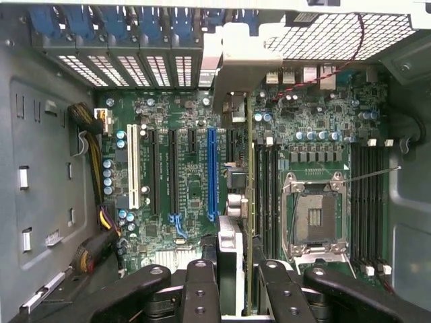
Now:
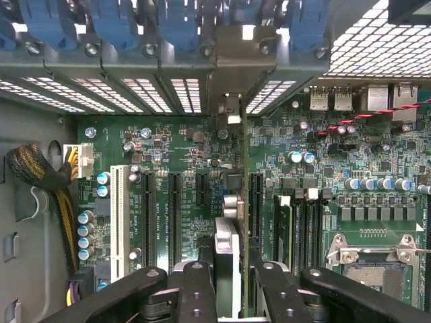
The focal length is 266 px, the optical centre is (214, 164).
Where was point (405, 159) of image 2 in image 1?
[334, 119]
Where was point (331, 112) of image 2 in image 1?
[281, 85]
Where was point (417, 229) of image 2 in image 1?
[345, 168]
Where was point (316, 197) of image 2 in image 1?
[271, 143]
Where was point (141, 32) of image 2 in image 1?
[161, 30]
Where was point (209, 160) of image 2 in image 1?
[196, 121]
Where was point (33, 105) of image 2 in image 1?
[78, 79]
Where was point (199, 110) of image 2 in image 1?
[189, 84]
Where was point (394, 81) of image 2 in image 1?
[320, 62]
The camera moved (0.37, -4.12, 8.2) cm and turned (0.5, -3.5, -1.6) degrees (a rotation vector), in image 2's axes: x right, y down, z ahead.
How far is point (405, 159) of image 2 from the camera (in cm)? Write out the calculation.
Same point in image 1: (334, 119)
Lens distortion: small
Without the rotation = (334, 119) rotated by (-0.5, 3.5, 1.6) degrees = (355, 124)
Parallax in x = 355 - 405 = -50 px
Pixels from centre = 355 - 214 = 141 px
Depth = (focal length * move right - pixels from centre * move ahead) / parallax = (266 * 0.37 - 141 * 8.2) / (-50) = (98.42 - 1156.2) / (-50) = -1057.78 / (-50) = 21.2 cm
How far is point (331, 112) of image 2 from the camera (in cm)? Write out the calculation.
Same point in image 1: (281, 85)
Lens distortion: small
Without the rotation = (281, 85) rotated by (-0.5, 3.5, 1.6) degrees = (301, 88)
Parallax in x = 301 - 331 = -30 px
Pixels from centre = 301 - 214 = 87 px
Depth = (focal length * move right - pixels from centre * move ahead) / parallax = (266 * 0.37 - 87 * 8.2) / (-30) = (98.42 - 713.4) / (-30) = -614.98 / (-30) = 20.5 cm
